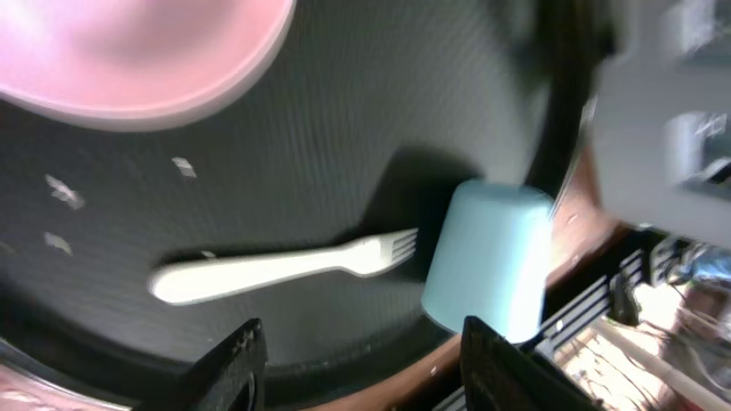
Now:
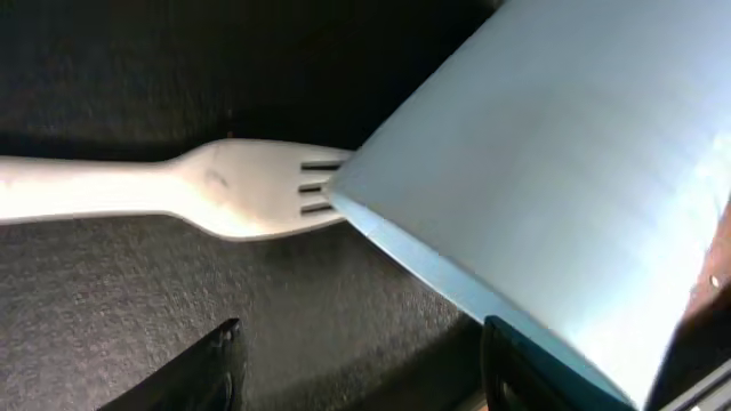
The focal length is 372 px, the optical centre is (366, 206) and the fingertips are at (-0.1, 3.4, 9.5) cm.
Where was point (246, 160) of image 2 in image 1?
[371, 243]
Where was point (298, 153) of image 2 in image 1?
[392, 237]
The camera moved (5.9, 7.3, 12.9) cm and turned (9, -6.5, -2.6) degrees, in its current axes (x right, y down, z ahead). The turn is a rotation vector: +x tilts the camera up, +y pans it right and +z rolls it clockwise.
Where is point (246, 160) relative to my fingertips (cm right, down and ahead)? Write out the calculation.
In image 1: (371, 243)
Lens distortion: small
Without the rotation = (371, 243) rotated by (-9, 6.5, 2.6) degrees = (411, 305)
Shift in x = 411 − 246 = 165 px
Pixels from centre = 411 − 366 = 45 px
Depth = (focal length × move right − pixels from centre × move ahead) / shift = (372 × 5.9 − 45 × 12.9) / 165 = (2194.8 − 580.5) / 165 = 1614.3 / 165 = 9.8 cm
Right of the camera = (x − centre x) × depth / focal length = (246 − 366) × 9.8 / 372 = -3.2 cm
Down from the camera = (y − centre y) × depth / focal length = (160 − 206) × 9.8 / 372 = -1.2 cm
Offset = (right, down, depth) − fingertips = (-3.2, -1.2, 9.8) − (-0.1, 3.4, 9.5) = (-3.1, -4.6, 0.3) cm
Between the fingers? no
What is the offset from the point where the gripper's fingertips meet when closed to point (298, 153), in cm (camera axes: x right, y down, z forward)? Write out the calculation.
In image 1: (392, 237)
Lens distortion: small
Without the rotation = (392, 237) rotated by (-9, 6.5, 2.6) degrees = (433, 300)
Shift in y = 300 − 153 = 147 px
Pixels from centre = 300 − 206 = 94 px
Depth = (focal length × move down − pixels from centre × move ahead) / shift = (372 × 7.3 − 94 × 12.9) / 147 = (2715.6 − 1212.6) / 147 = 1503 / 147 = 10.2 cm
Right of the camera = (x − centre x) × depth / focal length = (298 − 366) × 10.2 / 372 = -1.9 cm
Down from the camera = (y − centre y) × depth / focal length = (153 − 206) × 10.2 / 372 = -1.5 cm
Offset = (right, down, depth) − fingertips = (-1.9, -1.5, 10.2) − (-0.1, 3.4, 9.5) = (-1.8, -4.9, 0.7) cm
Between the fingers? no
